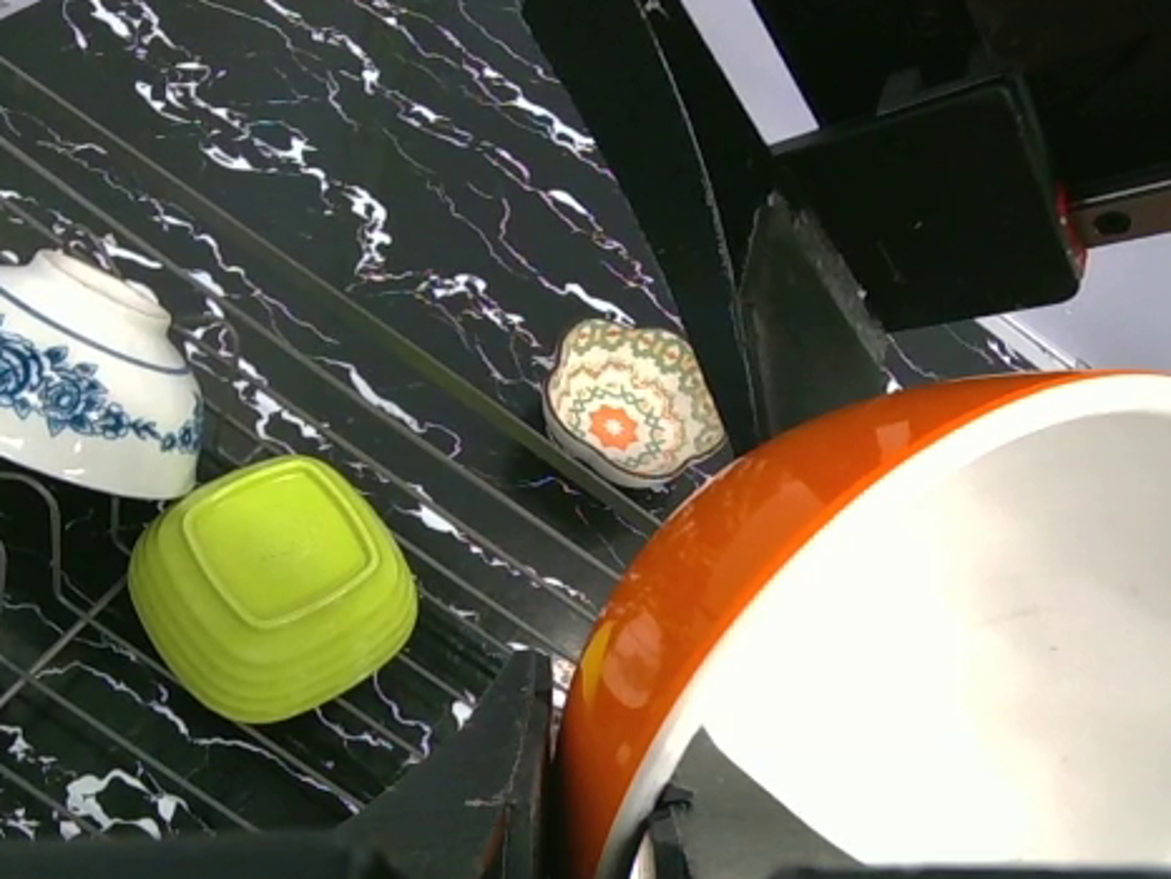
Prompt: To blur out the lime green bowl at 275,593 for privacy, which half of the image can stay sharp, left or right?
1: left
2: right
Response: 2

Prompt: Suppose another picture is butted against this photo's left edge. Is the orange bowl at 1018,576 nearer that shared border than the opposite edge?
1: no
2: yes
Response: 1

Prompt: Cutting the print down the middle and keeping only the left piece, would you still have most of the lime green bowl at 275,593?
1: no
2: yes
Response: 2

